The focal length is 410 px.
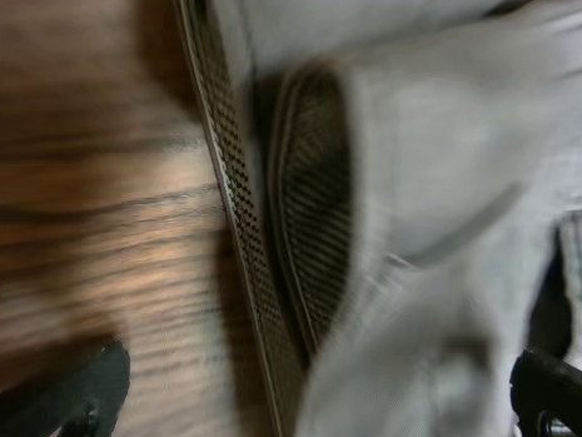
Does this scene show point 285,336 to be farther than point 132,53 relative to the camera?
Yes

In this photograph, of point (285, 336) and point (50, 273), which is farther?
point (285, 336)

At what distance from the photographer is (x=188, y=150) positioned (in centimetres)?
9.6

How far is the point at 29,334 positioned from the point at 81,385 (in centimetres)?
2.5

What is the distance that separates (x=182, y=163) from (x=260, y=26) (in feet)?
0.119

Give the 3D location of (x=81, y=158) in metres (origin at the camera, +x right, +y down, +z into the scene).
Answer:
(-0.044, -0.013, 0.089)

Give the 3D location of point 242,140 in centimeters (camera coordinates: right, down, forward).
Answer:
(-1.1, -1.8, 9.8)

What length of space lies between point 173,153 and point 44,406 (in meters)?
0.054

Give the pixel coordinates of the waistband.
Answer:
(311, 207)

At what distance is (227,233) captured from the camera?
10.5 cm

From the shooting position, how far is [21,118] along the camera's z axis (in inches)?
3.31

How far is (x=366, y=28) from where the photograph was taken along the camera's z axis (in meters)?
0.103

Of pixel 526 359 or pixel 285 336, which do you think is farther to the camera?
pixel 285 336

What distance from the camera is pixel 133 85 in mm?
89

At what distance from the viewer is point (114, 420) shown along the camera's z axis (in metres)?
0.094

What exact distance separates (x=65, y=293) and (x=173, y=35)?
0.204 ft

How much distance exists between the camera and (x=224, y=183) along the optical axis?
0.100 meters

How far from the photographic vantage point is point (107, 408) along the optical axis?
9.1 centimetres
